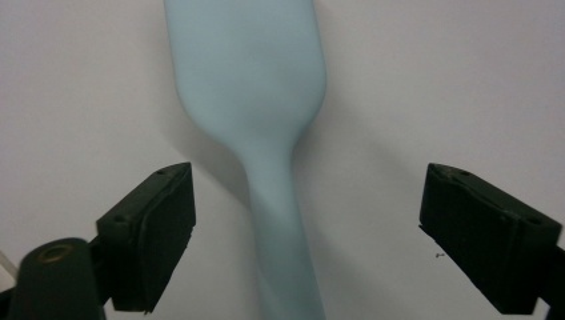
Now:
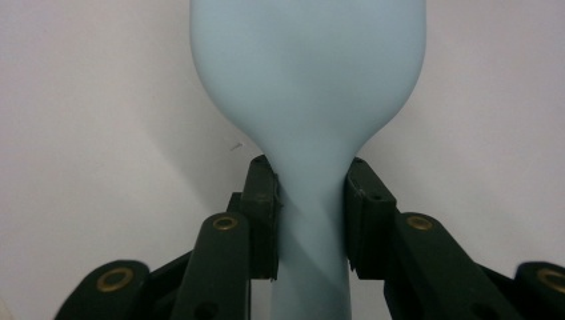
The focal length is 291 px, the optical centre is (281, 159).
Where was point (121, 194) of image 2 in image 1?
[119, 174]
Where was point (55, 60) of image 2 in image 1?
[43, 69]
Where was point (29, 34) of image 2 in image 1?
[17, 50]
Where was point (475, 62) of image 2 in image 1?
[410, 20]
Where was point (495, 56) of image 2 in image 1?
[427, 13]
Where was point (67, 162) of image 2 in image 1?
[67, 154]
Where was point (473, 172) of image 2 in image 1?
[422, 113]
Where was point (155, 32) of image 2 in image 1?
[128, 34]
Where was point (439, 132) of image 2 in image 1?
[387, 84]
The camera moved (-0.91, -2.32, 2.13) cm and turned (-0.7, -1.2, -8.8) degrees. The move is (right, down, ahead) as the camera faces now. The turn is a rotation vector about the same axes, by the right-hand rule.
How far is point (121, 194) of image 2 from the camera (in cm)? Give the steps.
In image 1: (119, 174)
Lens distortion: small
With the camera's turn undone = (119, 174) rotated by (0.7, 1.2, 8.8) degrees = (127, 146)
Shift in y = 146 - 194 = -48 px
Pixels from centre = 146 - 159 = -13 px
Depth = (focal length · move down - pixels from centre · move ahead) / shift = (291 · (-2.32) - (-13) · 2.13) / (-48) = (-675.12 - (-27.69)) / (-48) = -647.43 / (-48) = 13.5 cm
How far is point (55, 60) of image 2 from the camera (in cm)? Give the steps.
In image 1: (43, 69)
Lens distortion: small
With the camera's turn undone = (43, 69) rotated by (0.7, 1.2, 8.8) degrees = (68, 32)
Shift in y = 32 - 60 = -28 px
Pixels from centre = 32 - 159 = -127 px
Depth = (focal length · move down - pixels from centre · move ahead) / shift = (291 · (-2.32) - (-127) · 2.13) / (-28) = (-675.12 - (-270.51)) / (-28) = -404.61 / (-28) = 14.5 cm
